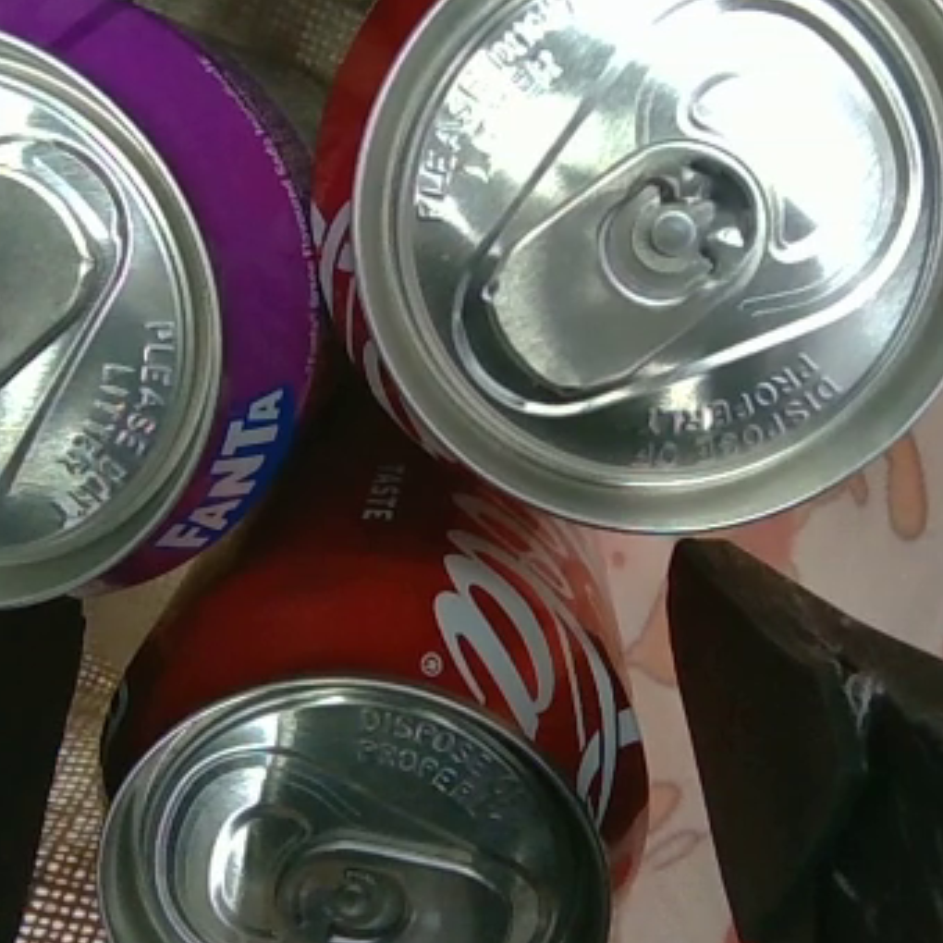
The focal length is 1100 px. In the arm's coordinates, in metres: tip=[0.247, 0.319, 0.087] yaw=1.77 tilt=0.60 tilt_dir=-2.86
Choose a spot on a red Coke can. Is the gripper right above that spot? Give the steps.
Red Coke can: at (375, 772)
Spot straight below the gripper: (376, 558)
Gap right in the picture ~ 0.003 m
Gap up in the picture ~ -0.004 m
Picture right, in the arm's axes = (cos(yaw), sin(yaw)) = (cos(1.77), sin(1.77)) = (-0.198, 0.980)
Picture up, in the arm's axes = (-sin(yaw), cos(yaw)) = (-0.980, -0.198)
Move = gap right * picture right + gap up * picture up = 0.003 * (-0.198, 0.980) + (-0.004) * (-0.980, -0.198) = (0.003, 0.004) m
Goal = tip + move = (0.247, 0.319) + (0.003, 0.004) = (0.250, 0.323) m
Length of the move = sqrt(0.003**2 + 0.004**2) = 0.005 m
Lined up (within 0.02 m)? 0.005 < 0.02, so yes
